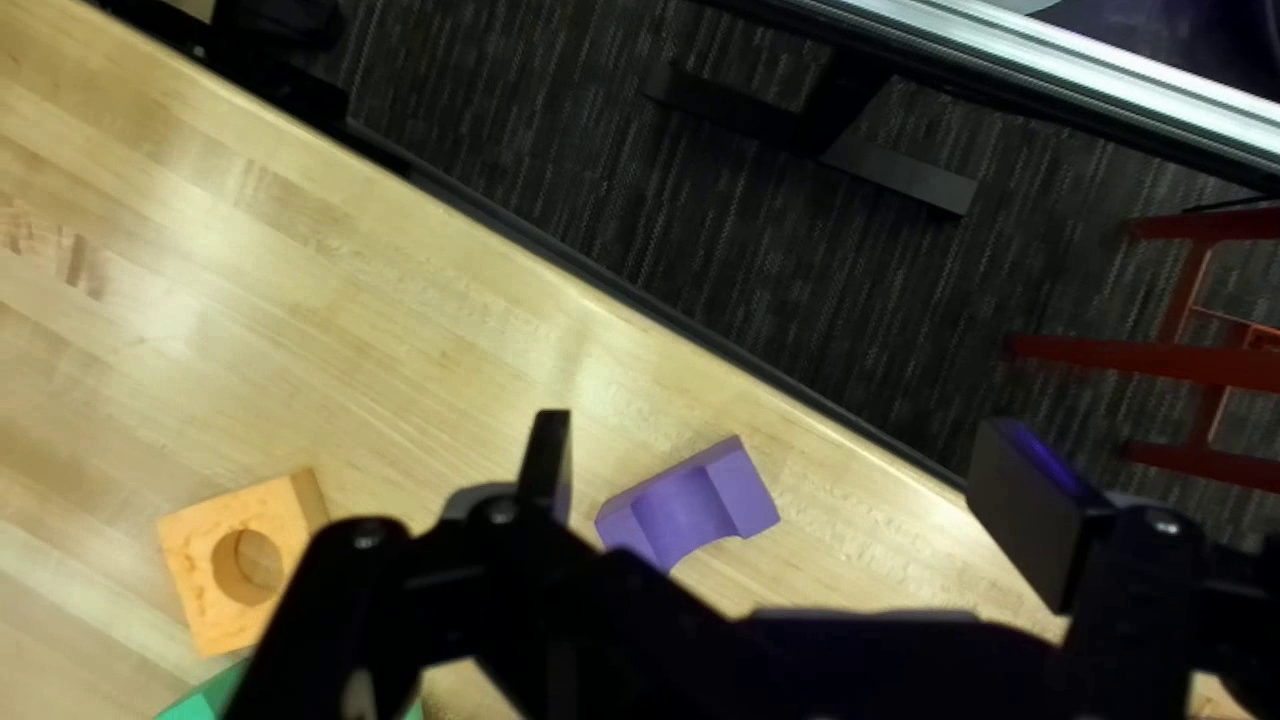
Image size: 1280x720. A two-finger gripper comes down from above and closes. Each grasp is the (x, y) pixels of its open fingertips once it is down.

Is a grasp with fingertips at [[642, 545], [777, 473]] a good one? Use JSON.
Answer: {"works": true}

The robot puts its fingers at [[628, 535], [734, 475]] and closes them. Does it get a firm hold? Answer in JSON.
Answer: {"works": false, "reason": "finger_hits_object"}

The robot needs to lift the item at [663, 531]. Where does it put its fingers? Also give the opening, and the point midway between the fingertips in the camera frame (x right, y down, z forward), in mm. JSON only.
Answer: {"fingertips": [[658, 449], [715, 557]], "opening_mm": 59, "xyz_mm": [22, 69, 355]}

